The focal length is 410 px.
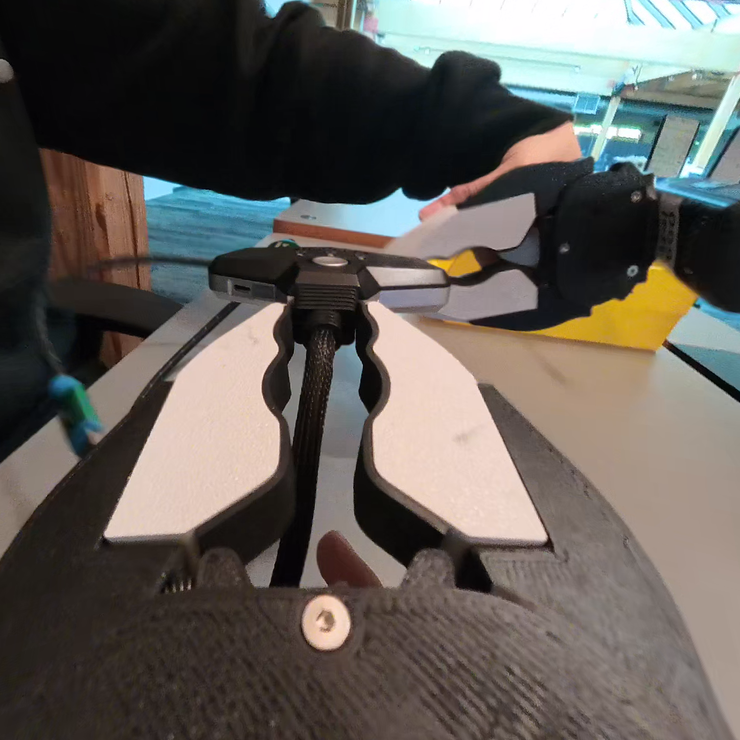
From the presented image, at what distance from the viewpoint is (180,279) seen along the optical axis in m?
2.451

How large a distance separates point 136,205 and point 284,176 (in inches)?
27.39

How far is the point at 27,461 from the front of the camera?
0.729ft

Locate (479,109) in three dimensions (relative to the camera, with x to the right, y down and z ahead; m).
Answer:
(0.071, -0.176, 0.272)

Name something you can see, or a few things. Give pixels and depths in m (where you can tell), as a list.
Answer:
- black braided cable (313, 418)
- grey table (578, 456)
- yellow box (621, 323): 0.516 m
- grey HDMI switch (323, 272): 0.149 m

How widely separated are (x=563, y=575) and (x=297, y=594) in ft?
0.125

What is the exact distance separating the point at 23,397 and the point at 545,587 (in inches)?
15.59

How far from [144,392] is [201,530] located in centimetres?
27.1

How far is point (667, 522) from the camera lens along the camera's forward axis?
29.1 centimetres

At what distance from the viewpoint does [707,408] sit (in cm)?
43.8

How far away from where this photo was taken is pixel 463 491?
7.4 centimetres

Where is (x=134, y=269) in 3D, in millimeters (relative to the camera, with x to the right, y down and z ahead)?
(-547, -233, 869)

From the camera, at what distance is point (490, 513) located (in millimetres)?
71

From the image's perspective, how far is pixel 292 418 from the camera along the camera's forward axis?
0.303 m

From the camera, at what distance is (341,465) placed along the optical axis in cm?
27.5
